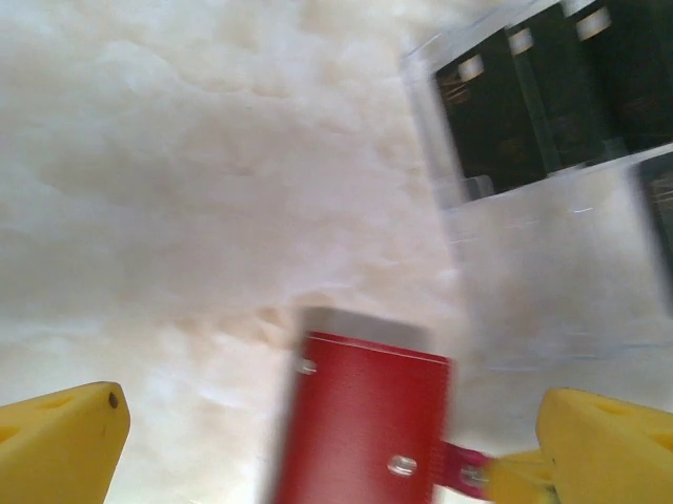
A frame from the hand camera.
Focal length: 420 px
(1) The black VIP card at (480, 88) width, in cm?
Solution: 4.3 cm
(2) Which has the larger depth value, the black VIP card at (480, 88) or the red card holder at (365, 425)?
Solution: the black VIP card
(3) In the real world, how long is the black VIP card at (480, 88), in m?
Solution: 0.084 m
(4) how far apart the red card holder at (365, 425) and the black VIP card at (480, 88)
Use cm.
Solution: 19.1 cm
